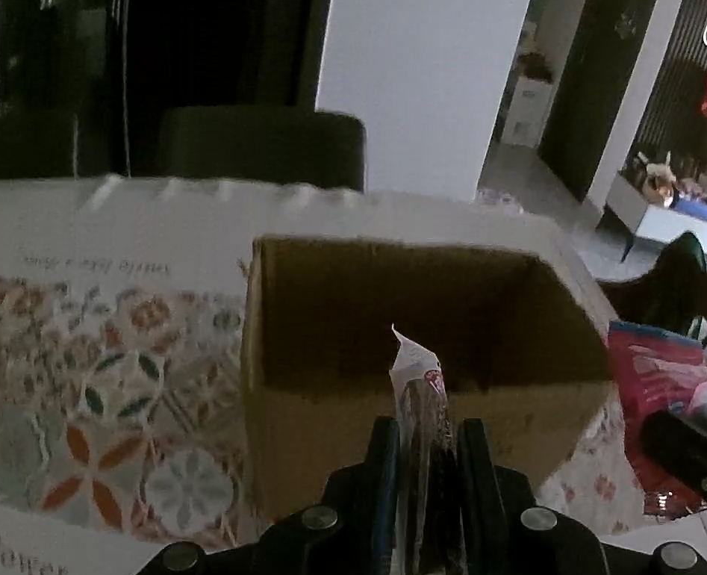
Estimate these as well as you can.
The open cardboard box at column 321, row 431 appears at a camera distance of 9 inches.
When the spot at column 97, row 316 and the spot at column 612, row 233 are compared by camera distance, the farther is the spot at column 612, row 233.
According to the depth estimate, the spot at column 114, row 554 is 10 inches from the camera.
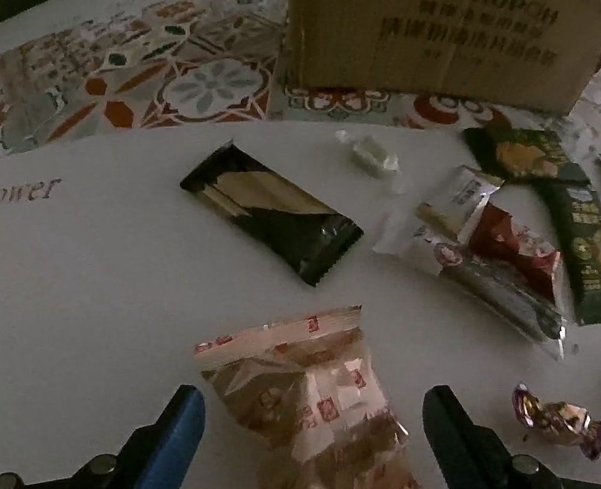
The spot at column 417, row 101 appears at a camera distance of 9 inches.
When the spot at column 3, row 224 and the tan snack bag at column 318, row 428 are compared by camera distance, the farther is the spot at column 3, row 224.
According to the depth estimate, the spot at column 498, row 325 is 6 inches from the camera.
